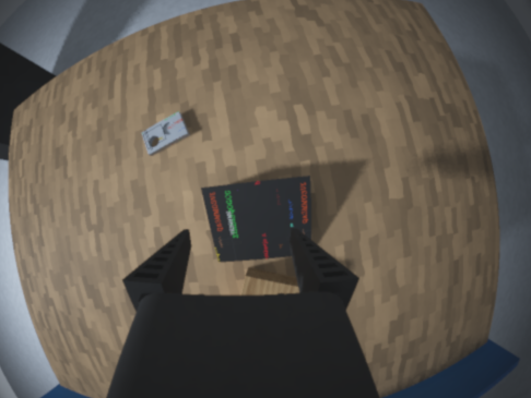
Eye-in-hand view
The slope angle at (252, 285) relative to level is 0°.
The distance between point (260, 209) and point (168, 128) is 6.8 inches.
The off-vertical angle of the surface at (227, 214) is 64°.
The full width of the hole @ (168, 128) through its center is 0.8 inches.
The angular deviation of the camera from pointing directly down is 2°.
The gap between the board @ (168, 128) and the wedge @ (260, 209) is 3.3 inches.
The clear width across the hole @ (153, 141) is 0.7 inches.
